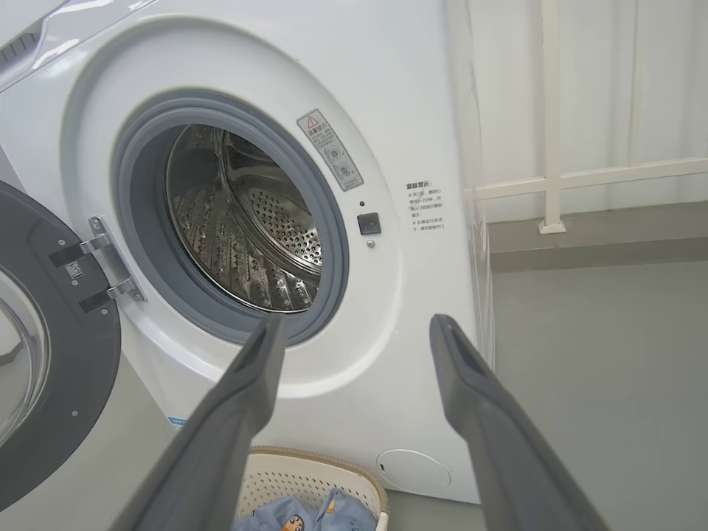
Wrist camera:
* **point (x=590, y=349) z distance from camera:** 0.774 m
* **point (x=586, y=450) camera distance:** 0.567 m
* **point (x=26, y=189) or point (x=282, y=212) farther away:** point (x=282, y=212)
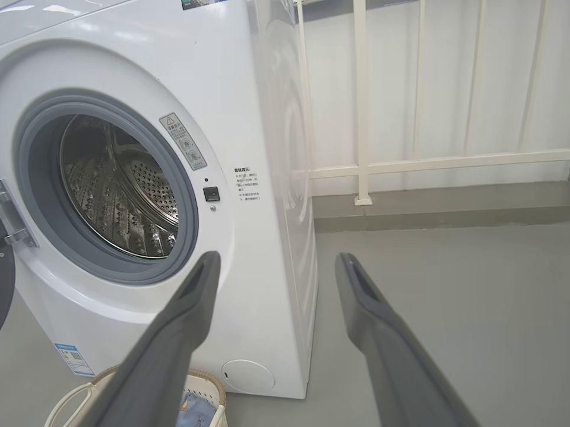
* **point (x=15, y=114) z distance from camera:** 0.431 m
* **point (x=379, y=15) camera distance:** 1.135 m
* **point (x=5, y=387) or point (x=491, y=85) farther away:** point (x=491, y=85)
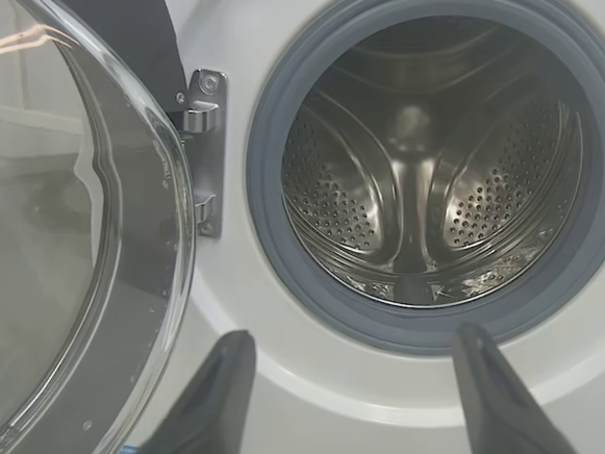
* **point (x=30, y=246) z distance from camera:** 0.313 m
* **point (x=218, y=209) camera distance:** 0.467 m
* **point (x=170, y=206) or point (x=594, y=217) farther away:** point (x=594, y=217)
